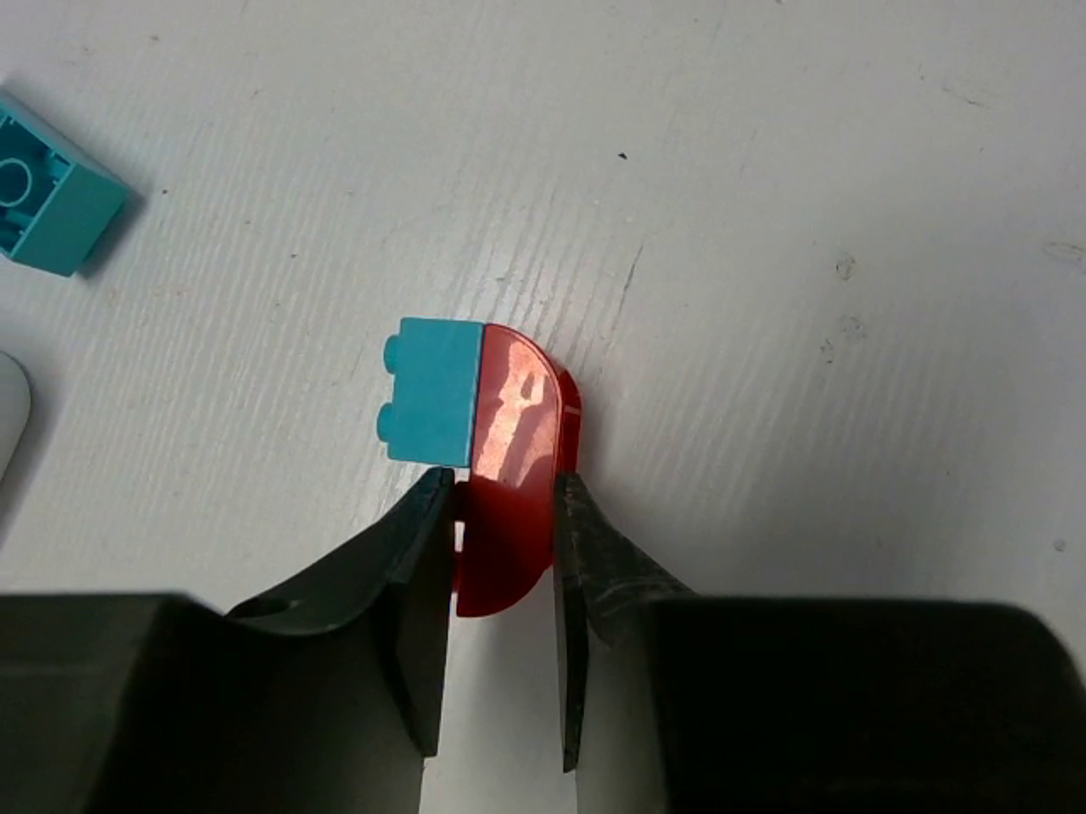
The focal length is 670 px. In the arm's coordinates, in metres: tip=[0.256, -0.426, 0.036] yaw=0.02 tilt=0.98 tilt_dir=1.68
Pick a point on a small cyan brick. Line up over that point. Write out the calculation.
Small cyan brick: at (433, 412)
Going straight down, the gripper lands at: (506, 488)
Gap right in the image ≈ -0.015 m
Gap up in the image ≈ 0.016 m
Image right, in the arm's axes = (cos(yaw), sin(yaw)) = (cos(0.02), sin(0.02)) = (1.000, 0.020)
Image up, in the arm's axes = (-sin(yaw), cos(yaw)) = (-0.020, 1.000)
Move = gap right · image right + gap up · image up = -0.015 · (1.000, 0.020) + 0.016 · (-0.020, 1.000) = (-0.015, 0.016) m
Goal = tip + move = (0.256, -0.426) + (-0.015, 0.016) = (0.241, -0.410) m
Distance to move = √((-0.015)² + 0.016²) = 0.022 m
Lined up before the move (within 0.02 m)? 0.022 ≥ 0.02, so no
